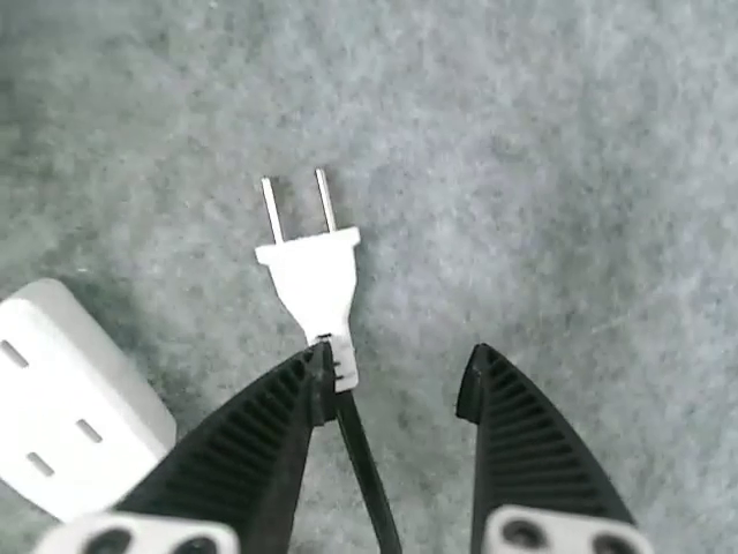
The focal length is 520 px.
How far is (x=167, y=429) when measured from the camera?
0.14 metres

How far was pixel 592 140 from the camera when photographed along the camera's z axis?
14.8cm

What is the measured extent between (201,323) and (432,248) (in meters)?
0.07

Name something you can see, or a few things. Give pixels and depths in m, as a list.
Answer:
- white two-prong plug (308, 271): 0.135 m
- white outlet block (65, 404): 0.117 m

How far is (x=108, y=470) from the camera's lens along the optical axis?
4.82 inches

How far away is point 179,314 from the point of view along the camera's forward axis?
0.14 meters

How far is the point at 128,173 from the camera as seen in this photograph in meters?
0.13

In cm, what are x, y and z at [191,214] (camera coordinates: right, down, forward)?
(-4.3, -1.5, 13.2)

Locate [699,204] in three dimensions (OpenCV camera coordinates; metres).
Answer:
(0.102, -0.020, 0.159)

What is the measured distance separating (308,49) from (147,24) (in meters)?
0.04

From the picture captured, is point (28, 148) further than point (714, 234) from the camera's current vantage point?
No

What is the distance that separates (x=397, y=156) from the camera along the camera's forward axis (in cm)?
13.9

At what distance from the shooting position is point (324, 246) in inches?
5.28

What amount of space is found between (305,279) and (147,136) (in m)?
0.05

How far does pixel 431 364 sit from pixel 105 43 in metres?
0.12

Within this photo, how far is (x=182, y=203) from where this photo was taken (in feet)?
0.43

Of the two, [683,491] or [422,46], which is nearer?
[422,46]

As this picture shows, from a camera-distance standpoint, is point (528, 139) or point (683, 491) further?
point (683, 491)
